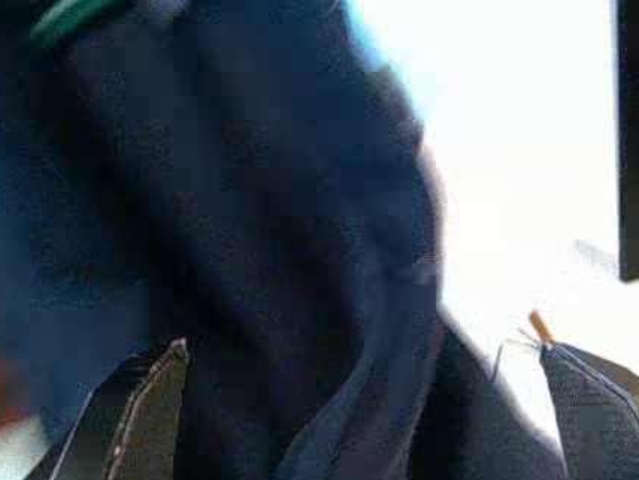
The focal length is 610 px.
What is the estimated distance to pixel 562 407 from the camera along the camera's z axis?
99 mm

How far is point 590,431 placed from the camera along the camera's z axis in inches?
3.53

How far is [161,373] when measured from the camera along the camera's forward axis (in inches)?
3.64

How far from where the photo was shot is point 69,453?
2.94 inches

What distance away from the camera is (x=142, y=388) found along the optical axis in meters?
0.085

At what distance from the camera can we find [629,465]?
0.080m
